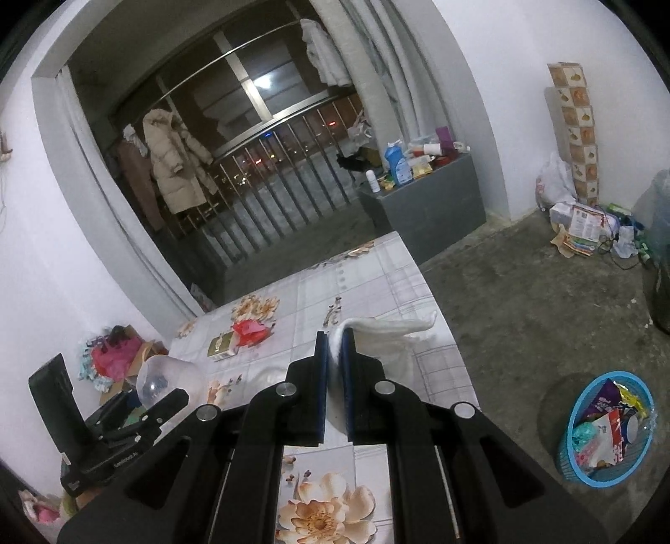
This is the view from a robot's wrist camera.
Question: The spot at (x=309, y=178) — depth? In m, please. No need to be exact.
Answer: Close to 2.38 m.

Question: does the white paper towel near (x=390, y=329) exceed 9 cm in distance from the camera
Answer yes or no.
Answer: yes

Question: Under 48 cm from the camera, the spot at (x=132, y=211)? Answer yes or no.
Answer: no

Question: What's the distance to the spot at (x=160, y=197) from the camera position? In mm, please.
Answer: It's about 1756 mm away.

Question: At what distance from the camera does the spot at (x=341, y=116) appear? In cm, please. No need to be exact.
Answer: 206 cm from the camera.

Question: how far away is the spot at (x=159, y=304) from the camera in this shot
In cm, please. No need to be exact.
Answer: Looks like 136 cm.

